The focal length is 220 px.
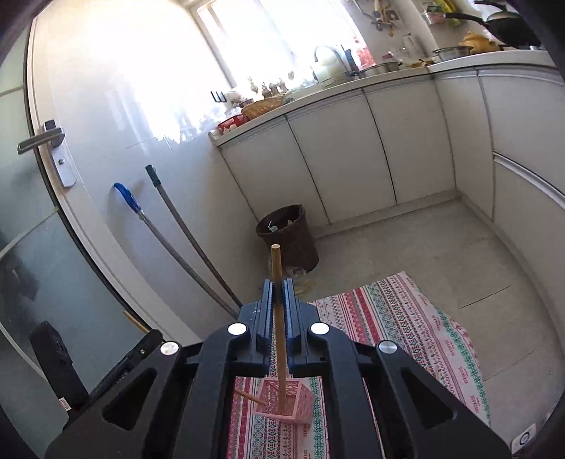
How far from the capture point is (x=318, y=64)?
1.049m

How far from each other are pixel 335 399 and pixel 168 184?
82.0 centimetres

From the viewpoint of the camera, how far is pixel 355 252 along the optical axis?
1054 mm

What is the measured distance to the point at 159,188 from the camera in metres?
0.553

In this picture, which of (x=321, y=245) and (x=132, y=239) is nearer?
(x=132, y=239)

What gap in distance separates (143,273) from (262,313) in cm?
58.3

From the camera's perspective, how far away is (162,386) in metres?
0.047

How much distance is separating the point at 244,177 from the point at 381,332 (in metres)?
1.007

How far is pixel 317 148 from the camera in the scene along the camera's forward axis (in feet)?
3.273

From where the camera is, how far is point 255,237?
1218 millimetres

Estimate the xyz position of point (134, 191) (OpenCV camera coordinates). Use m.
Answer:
(-0.452, -0.132, 0.563)

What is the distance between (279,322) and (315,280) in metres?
0.936

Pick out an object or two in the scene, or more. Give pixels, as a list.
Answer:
- handle [42,138]

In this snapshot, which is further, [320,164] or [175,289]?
[320,164]

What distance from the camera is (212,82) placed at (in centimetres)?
119.3

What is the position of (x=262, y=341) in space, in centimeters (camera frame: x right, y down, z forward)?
(-0.6, 4.1, 7.6)

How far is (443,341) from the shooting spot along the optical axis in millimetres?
298
